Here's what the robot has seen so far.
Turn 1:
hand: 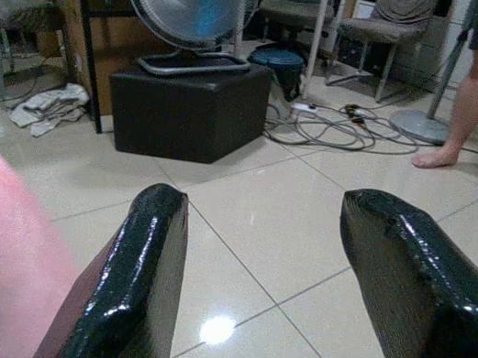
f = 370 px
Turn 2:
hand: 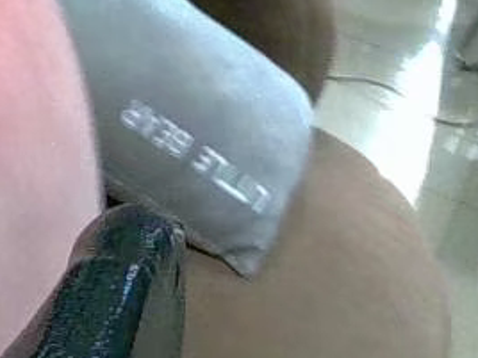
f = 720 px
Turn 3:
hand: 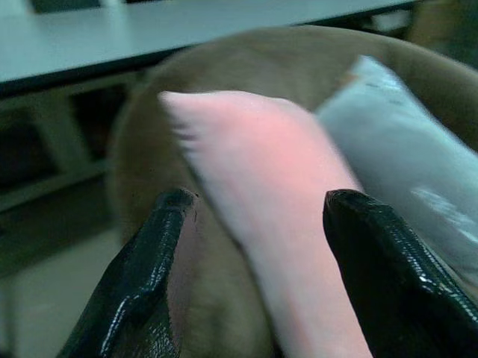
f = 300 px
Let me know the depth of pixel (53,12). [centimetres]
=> 97cm
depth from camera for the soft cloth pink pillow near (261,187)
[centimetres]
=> 37cm
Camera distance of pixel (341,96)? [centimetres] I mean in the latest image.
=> 53cm
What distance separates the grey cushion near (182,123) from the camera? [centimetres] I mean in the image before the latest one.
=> 59cm
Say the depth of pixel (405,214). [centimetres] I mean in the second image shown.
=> 75cm
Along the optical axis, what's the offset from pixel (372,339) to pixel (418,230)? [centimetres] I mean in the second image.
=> 15cm
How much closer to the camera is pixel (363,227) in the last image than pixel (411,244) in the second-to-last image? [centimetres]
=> 63cm
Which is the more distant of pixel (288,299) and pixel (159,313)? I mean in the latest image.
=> Pixel (288,299)
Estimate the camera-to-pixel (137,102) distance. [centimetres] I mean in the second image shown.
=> 58cm
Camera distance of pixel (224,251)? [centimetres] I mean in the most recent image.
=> 36cm
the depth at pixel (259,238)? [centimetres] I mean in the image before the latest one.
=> 61cm
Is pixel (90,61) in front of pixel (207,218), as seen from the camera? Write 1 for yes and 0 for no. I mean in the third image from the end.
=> 0
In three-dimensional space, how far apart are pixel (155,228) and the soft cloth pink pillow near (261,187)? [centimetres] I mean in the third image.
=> 30cm
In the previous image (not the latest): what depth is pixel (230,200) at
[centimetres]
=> 60cm
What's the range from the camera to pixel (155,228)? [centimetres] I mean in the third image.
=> 7cm
